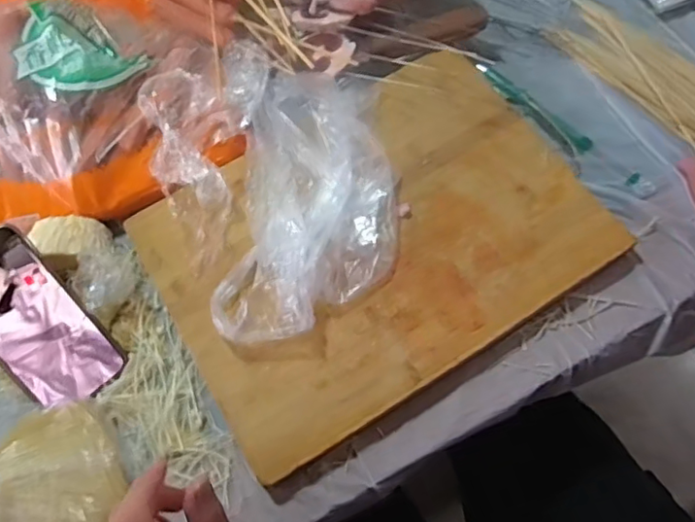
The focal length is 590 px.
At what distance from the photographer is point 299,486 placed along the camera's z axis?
0.477m

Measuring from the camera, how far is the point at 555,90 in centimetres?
61.4

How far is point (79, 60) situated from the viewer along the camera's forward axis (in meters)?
0.541

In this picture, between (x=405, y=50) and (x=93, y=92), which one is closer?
(x=93, y=92)

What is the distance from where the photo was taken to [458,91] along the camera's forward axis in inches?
23.31

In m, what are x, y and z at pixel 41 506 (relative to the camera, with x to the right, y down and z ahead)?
(-0.228, 0.183, 0.439)

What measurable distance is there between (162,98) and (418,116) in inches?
9.75

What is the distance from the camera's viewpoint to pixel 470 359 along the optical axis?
0.495 meters

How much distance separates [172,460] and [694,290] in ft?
1.550

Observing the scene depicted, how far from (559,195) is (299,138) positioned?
0.240 meters

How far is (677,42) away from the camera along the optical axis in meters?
0.625

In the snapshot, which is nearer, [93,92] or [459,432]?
[459,432]

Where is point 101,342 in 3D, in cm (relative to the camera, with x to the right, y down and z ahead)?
(-21.3, 7.0, 50.9)

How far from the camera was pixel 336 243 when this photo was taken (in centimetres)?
51.8

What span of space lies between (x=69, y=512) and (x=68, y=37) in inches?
16.21

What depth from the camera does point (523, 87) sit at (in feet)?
2.027

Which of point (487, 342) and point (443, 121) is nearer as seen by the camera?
point (487, 342)

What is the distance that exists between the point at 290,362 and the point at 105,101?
30.3 cm

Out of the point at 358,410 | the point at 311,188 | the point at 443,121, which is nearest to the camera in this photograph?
the point at 358,410

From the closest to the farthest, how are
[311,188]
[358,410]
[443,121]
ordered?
[358,410] → [311,188] → [443,121]

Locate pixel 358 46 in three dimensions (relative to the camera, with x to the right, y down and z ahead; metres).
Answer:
(0.012, -0.223, 0.614)

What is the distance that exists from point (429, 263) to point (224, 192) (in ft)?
0.634

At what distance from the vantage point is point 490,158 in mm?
565
